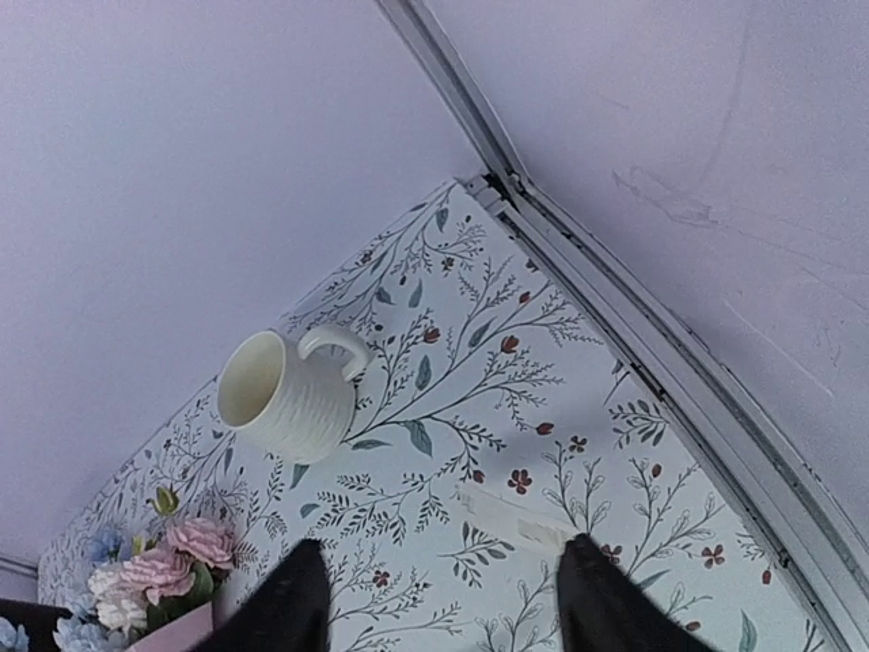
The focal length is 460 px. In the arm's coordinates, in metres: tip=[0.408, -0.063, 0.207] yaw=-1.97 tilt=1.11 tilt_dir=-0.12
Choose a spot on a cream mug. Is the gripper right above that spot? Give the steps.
Cream mug: at (288, 400)
Spot straight below the gripper: (606, 570)
Gap right in the picture ≈ -0.197 m
Gap up in the picture ≈ 0.133 m
Picture right, in the arm's axes = (cos(yaw), sin(yaw)) = (cos(-1.97), sin(-1.97)) = (-0.389, -0.921)
Picture up, in the arm's axes = (-sin(yaw), cos(yaw)) = (0.921, -0.389)
Move = gap right × picture right + gap up × picture up = -0.197 × (-0.389, -0.921) + 0.133 × (0.921, -0.389) = (0.199, 0.130) m
Target = tip + move = (0.408, -0.063) + (0.199, 0.130) = (0.607, 0.067) m
Length of the move = √(0.199² + 0.130²) = 0.238 m
Lined up (within 0.02 m)? 0.238 ≥ 0.02, so no
